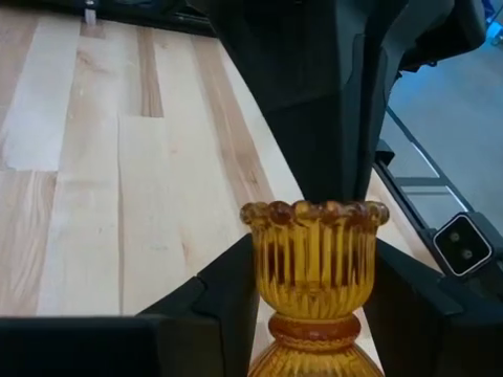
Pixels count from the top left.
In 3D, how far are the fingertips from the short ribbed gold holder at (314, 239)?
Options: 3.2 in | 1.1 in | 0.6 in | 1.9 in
1.1 in
